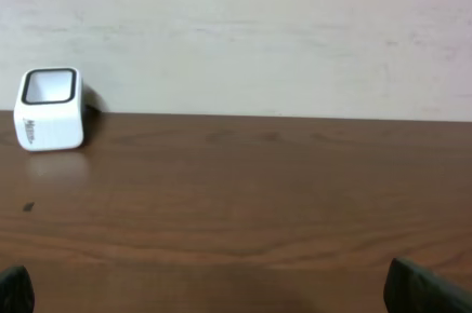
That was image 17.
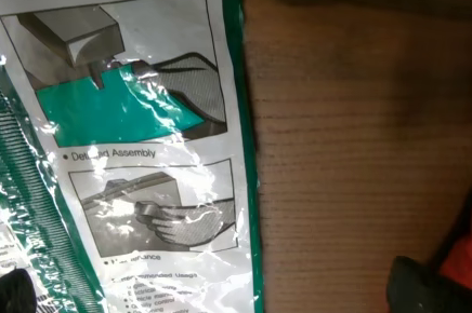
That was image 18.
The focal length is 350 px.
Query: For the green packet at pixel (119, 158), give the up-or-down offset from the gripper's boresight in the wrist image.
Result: Move 30 millimeters up.
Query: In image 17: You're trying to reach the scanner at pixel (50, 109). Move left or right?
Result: Going by the photo, left.
